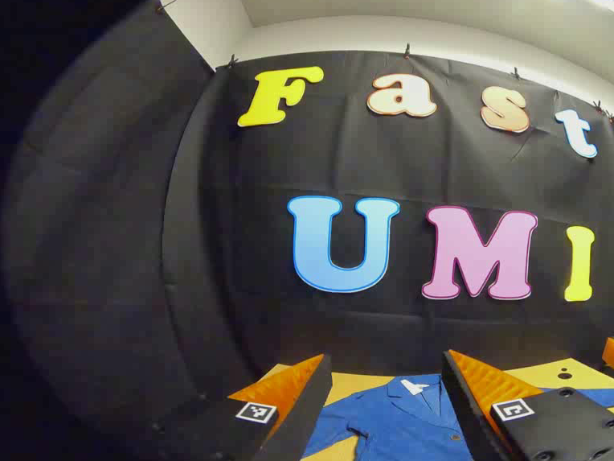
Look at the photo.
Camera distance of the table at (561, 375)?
35 cm

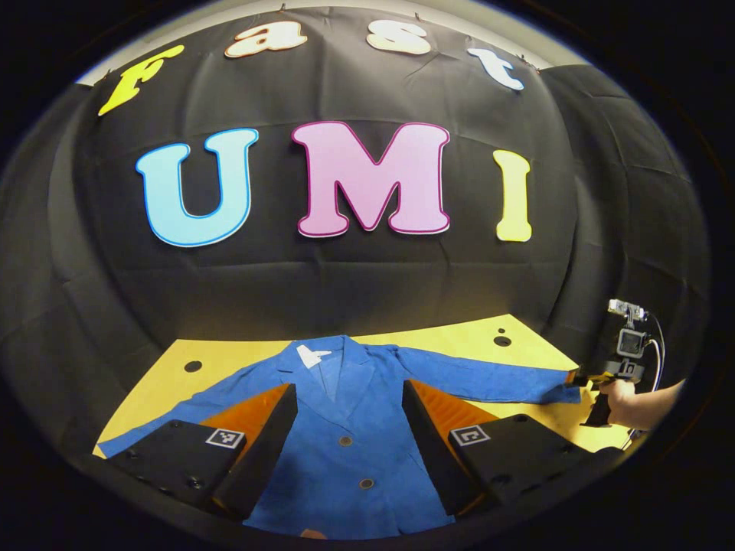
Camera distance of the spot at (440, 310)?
63 cm

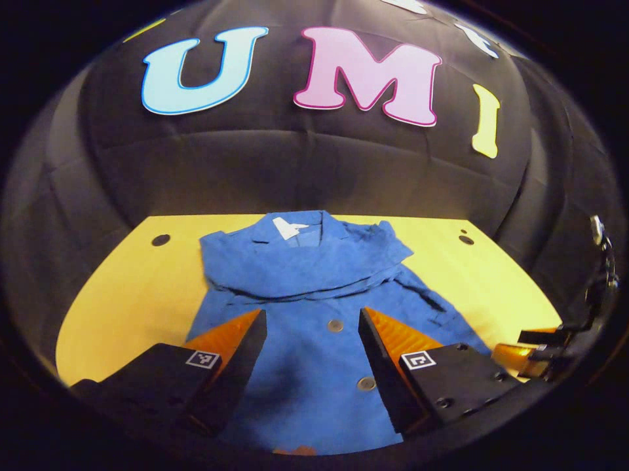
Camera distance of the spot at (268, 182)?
49 cm

